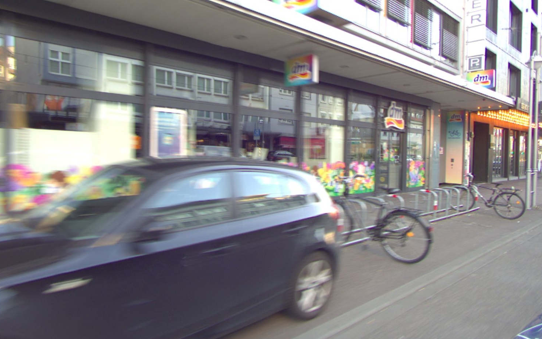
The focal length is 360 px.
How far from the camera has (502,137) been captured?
72.5 ft

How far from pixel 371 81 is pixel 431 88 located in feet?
8.77

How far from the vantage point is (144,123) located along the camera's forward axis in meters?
6.18

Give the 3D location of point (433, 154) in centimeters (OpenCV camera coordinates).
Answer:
(619, -57, 1467)

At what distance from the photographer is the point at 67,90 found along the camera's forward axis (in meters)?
5.28

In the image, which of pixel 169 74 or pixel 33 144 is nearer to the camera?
pixel 33 144

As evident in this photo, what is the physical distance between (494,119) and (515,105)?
359 cm

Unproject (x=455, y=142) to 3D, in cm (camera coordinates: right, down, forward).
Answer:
(868, -127, 1811)

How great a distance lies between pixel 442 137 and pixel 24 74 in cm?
1692

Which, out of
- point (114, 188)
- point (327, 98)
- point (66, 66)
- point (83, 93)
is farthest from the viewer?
point (327, 98)

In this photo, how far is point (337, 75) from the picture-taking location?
9.97 meters

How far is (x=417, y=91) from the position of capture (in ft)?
43.1

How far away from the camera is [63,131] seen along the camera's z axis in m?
5.36

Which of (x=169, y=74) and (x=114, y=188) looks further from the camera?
(x=169, y=74)

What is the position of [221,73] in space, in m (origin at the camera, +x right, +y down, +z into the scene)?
(-1.04, -1.90, 7.38)

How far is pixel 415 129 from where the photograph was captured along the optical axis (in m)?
13.9

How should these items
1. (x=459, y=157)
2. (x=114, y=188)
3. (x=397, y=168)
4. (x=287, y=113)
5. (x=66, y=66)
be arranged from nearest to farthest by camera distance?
(x=114, y=188)
(x=66, y=66)
(x=287, y=113)
(x=397, y=168)
(x=459, y=157)

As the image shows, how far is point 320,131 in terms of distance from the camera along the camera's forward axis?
10704 mm

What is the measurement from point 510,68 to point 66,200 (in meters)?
24.1

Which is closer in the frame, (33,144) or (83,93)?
(33,144)

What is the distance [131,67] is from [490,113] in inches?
732

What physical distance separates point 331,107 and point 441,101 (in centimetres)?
723
